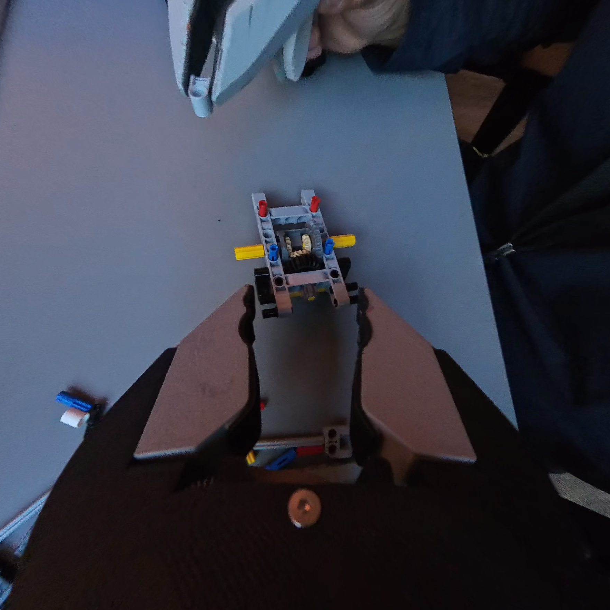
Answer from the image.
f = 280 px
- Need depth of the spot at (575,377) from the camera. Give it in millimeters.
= 202
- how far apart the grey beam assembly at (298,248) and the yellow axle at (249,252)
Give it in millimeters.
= 29
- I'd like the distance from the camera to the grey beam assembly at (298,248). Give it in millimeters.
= 168
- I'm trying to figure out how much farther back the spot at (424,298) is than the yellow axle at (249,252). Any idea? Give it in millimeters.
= 35
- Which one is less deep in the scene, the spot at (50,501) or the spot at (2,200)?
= spot at (50,501)
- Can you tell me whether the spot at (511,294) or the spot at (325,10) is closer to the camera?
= spot at (325,10)
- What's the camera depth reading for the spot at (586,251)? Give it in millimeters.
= 189
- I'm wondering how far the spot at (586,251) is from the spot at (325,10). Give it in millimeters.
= 219
